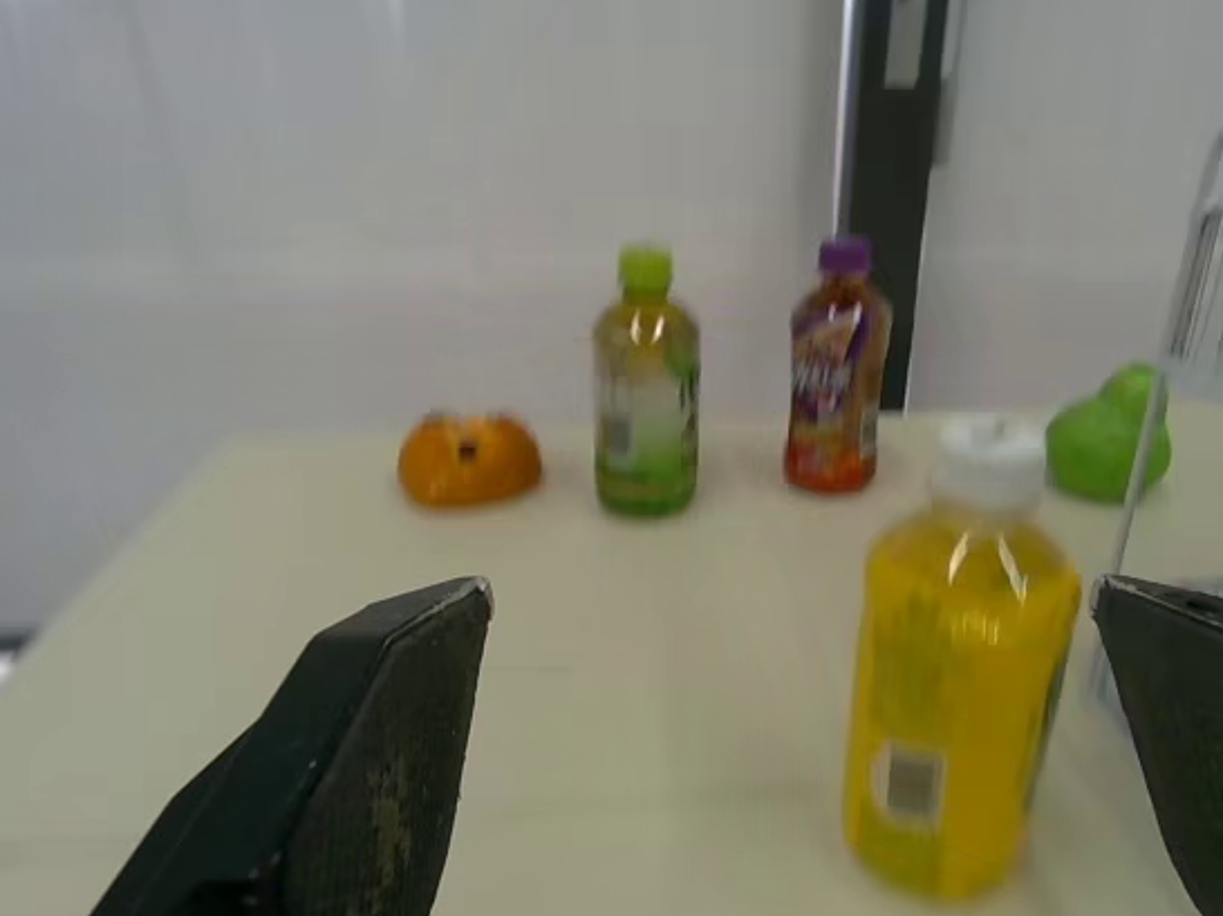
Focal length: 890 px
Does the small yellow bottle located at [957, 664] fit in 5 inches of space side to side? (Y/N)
Y

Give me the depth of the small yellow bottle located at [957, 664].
~23.7 centimeters

